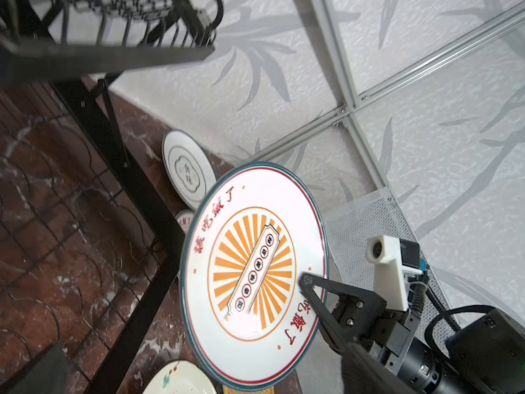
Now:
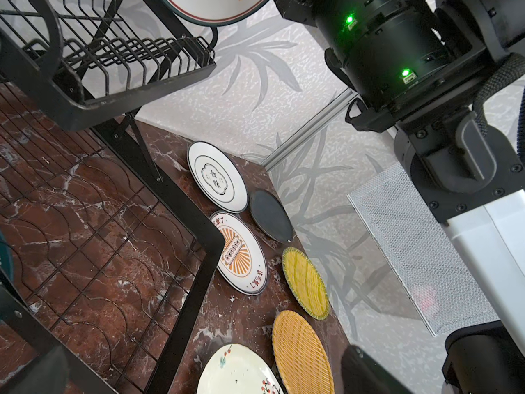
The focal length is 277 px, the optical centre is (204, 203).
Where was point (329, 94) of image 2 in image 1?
[315, 111]
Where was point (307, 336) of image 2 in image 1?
hidden
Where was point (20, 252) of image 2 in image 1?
out of view
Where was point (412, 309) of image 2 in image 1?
hidden
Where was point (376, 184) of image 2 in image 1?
[343, 211]
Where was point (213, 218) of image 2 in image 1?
[179, 217]
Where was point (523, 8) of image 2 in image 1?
moved
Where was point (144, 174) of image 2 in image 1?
[109, 155]
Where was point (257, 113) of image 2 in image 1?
[242, 113]
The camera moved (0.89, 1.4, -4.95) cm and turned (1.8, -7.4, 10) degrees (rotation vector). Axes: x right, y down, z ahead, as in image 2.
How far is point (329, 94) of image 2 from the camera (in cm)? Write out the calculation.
In image 1: (315, 111)
Lens distortion: small, but non-square pixels can throw off triangulation
Estimated depth ≈ 83.9 cm
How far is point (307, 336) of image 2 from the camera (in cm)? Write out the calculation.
In image 1: hidden, so can't triangulate
Estimated depth ≈ 59.7 cm
